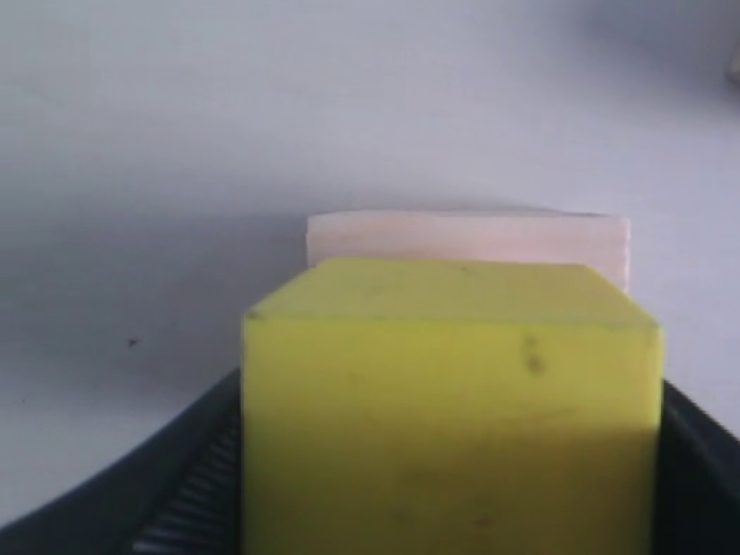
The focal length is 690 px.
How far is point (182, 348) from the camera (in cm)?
24.6
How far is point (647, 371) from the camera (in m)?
0.10
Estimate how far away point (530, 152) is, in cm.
24.8
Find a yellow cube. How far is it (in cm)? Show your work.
Pixel: (453, 416)
Opposite edges: (245, 432), (656, 432)
Apparent span = 656 − 245 = 411 px
Real span ≈ 5.8 cm
Depth = focal length × real span ÷ apparent span = 690 × 5.8 ÷ 411 = 9.7 cm
